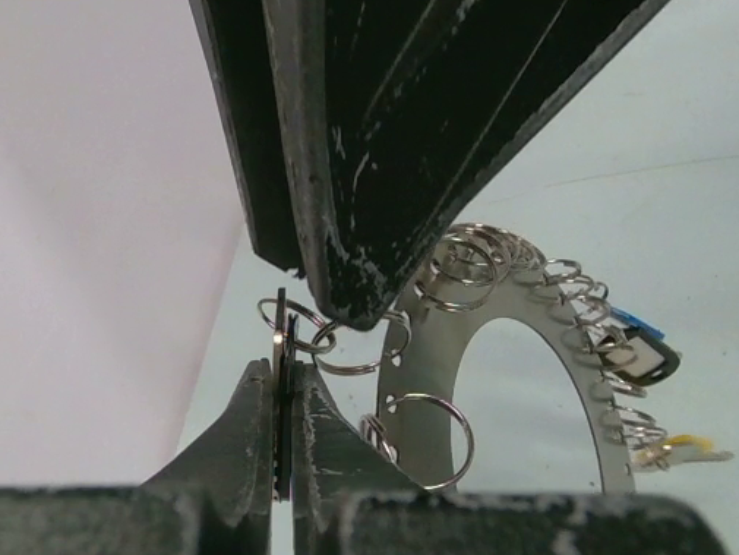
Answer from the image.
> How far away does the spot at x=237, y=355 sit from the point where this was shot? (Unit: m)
0.693
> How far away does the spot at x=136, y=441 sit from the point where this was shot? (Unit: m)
0.696
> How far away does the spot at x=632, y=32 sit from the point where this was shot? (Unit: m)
0.104
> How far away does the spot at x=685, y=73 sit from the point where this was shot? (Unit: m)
0.425
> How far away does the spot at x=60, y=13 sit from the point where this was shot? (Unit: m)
0.630
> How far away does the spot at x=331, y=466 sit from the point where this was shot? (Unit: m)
0.083
